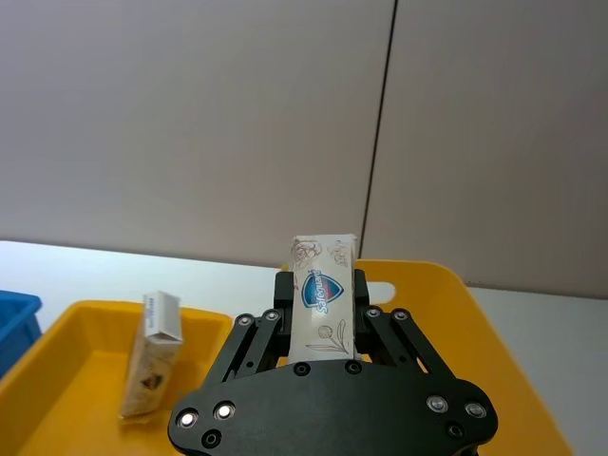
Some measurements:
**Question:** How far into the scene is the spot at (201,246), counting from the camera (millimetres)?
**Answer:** 601 millimetres.

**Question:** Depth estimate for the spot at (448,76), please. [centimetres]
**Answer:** 43.4 centimetres.

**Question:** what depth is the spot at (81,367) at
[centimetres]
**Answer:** 40.9 centimetres.

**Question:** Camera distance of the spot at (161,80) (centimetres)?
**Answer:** 47.2 centimetres.

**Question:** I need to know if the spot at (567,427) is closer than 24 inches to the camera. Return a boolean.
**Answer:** True

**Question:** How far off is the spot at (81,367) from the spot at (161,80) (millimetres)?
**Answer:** 354 millimetres.

